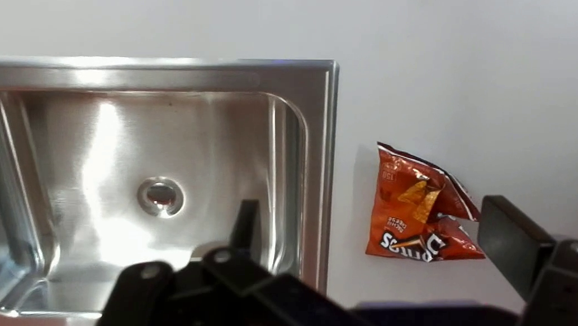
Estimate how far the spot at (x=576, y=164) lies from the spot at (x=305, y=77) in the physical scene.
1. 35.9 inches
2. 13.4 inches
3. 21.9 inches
2
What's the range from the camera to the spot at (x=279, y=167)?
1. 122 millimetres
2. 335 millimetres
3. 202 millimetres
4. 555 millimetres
4
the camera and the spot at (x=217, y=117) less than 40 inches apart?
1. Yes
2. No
1
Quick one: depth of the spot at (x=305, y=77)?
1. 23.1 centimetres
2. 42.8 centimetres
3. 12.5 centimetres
2
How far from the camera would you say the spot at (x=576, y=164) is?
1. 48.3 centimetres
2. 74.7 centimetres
1
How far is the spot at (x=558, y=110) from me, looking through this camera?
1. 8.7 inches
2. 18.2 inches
2
